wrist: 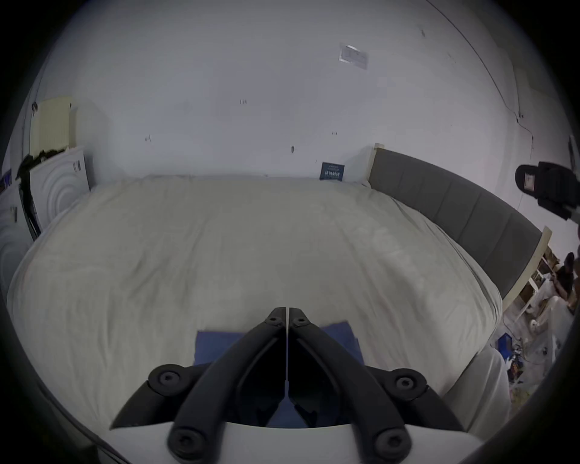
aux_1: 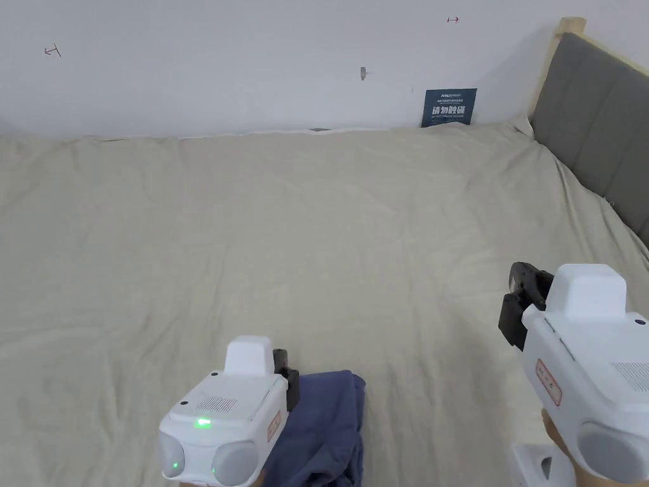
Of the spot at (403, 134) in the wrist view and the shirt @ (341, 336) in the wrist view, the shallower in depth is the shirt @ (341, 336) in the wrist view.
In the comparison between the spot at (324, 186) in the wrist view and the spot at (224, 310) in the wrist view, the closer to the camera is the spot at (224, 310) in the wrist view.
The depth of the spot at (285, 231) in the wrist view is 48 centimetres.
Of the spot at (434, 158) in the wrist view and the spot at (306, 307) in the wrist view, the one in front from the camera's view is the spot at (306, 307) in the wrist view.
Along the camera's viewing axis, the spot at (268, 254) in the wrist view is 39 centimetres out.
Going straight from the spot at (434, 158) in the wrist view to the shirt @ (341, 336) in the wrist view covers 190 centimetres.
